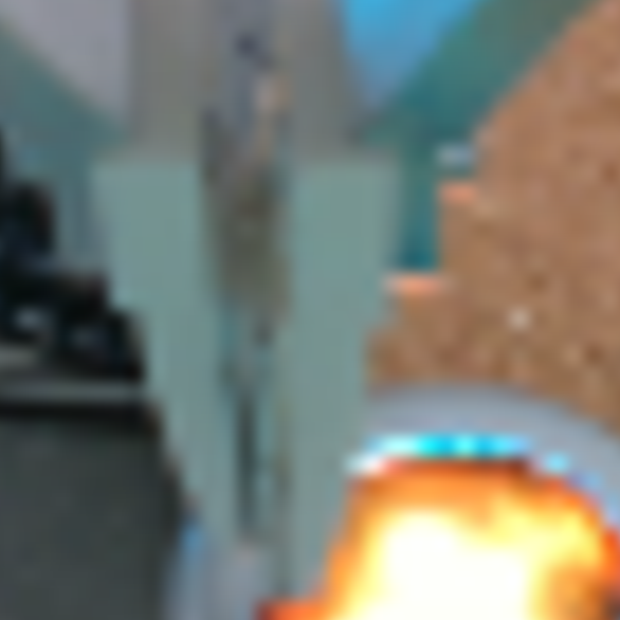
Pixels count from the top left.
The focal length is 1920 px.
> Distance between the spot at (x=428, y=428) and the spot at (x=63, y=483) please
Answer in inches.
around 62.1 inches
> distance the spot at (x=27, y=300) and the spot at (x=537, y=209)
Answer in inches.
around 57.3 inches
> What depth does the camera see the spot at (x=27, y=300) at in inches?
around 68.3 inches
